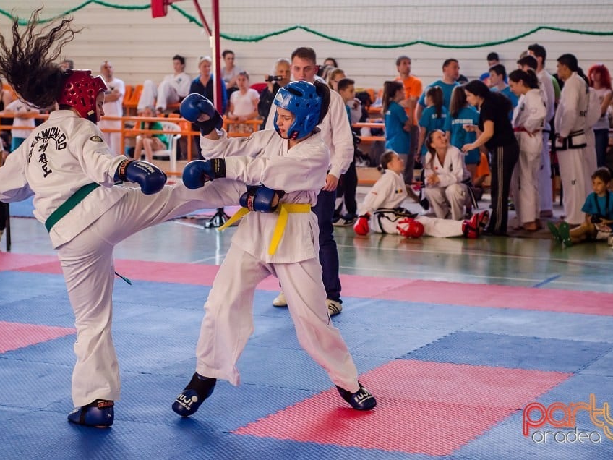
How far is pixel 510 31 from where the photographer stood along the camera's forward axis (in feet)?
51.1

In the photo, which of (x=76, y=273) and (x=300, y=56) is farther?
(x=300, y=56)

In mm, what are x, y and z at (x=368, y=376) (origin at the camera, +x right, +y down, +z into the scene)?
(346, 819, 4872)

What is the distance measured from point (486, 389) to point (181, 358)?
1797mm

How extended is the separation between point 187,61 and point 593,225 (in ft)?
35.5

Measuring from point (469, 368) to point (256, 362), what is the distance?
123cm

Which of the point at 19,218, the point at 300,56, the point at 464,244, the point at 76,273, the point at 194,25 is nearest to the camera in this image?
the point at 76,273

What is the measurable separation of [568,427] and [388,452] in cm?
90

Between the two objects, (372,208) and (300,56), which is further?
(372,208)

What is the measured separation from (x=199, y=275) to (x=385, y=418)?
397 cm

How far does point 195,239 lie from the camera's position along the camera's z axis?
1001cm

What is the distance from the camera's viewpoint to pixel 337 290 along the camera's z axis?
6.43 m

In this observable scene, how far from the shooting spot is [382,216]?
10.5m

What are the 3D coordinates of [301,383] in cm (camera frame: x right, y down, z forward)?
(-3, 83, 470)

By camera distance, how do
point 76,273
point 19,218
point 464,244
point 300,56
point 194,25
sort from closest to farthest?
point 76,273 → point 300,56 → point 464,244 → point 19,218 → point 194,25

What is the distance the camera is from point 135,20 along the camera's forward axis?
62.0 feet

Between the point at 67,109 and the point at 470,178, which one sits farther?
the point at 470,178

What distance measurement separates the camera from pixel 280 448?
3.73 metres

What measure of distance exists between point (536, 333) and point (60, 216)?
3.34 metres

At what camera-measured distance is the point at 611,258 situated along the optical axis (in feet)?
29.0

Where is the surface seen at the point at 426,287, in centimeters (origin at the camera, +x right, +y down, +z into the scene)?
(102, 49, 742)

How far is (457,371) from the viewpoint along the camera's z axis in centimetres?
497

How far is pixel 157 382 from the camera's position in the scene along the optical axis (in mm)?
4701
